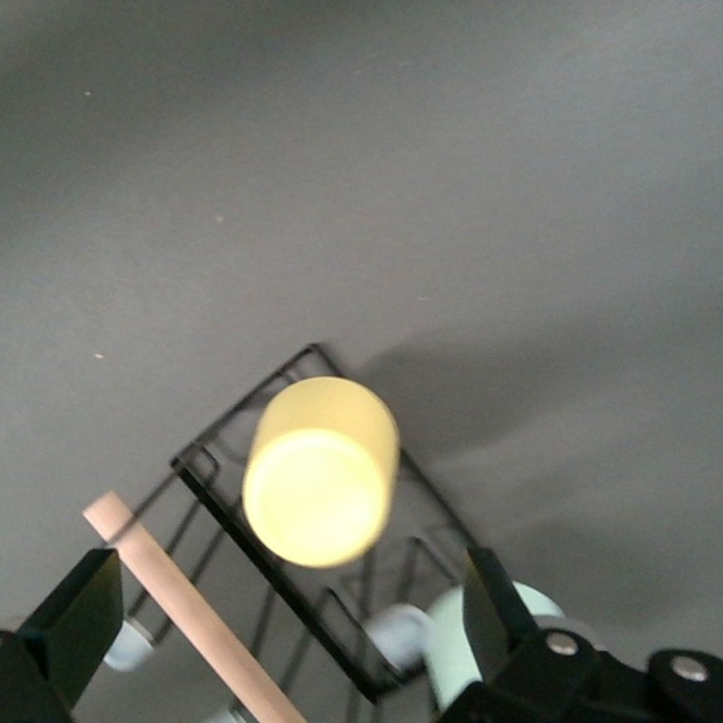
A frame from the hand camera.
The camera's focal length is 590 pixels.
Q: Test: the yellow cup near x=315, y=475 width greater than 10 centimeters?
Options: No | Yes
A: No
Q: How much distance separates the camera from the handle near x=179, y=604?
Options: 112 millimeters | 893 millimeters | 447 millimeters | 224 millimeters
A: 224 millimeters
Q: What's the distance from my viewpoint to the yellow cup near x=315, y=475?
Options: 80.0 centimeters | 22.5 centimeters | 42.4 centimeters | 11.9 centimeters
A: 22.5 centimeters
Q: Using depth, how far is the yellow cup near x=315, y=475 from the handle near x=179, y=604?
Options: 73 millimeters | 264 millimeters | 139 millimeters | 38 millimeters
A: 73 millimeters
